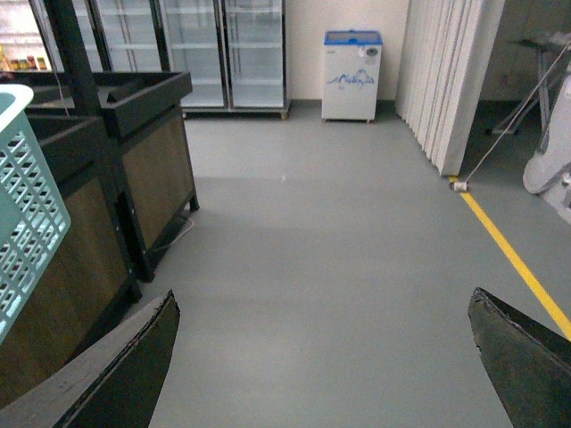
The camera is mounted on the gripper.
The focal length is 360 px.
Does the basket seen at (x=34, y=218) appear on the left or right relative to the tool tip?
Left
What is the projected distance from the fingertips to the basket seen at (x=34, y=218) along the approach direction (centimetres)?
Approx. 24 cm
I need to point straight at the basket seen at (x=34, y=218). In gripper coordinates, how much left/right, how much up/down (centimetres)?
Left 27 cm; down 12 cm
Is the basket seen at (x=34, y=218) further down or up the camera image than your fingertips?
Up
